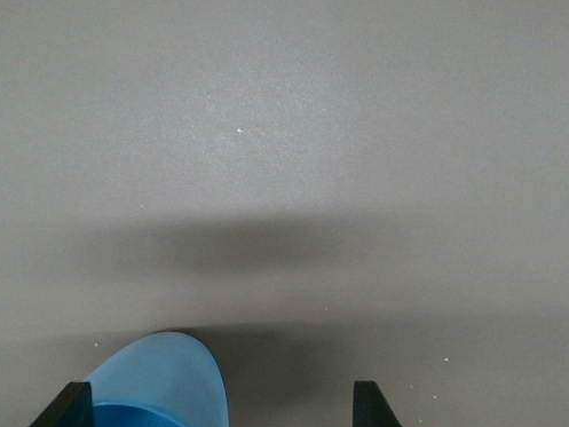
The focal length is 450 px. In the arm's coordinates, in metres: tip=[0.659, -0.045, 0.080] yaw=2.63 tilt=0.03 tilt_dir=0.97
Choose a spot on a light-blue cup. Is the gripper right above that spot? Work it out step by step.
Light-blue cup: pixel (160, 404)
Going straight down, the gripper lands at: (234, 316)
Offset right in the image ≈ -0.022 m
Offset up in the image ≈ -0.001 m
Image right, in the arm's axes = (cos(yaw), sin(yaw)) = (cos(2.63), sin(2.63)) = (-0.872, 0.490)
Image up, in the arm's axes = (-sin(yaw), cos(yaw)) = (-0.490, -0.872)
Move = offset right × image right + offset up × image up = -0.022 × (-0.872, 0.490) + (-0.001) × (-0.490, -0.872) = (0.020, -0.010) m
Goal = tip + move = (0.659, -0.045) + (0.020, -0.010) = (0.679, -0.055) m
Length of the move = √(0.020² + (-0.010)²) = 0.022 m
Lined up (within 0.02 m)? 0.022 ≥ 0.02, so no
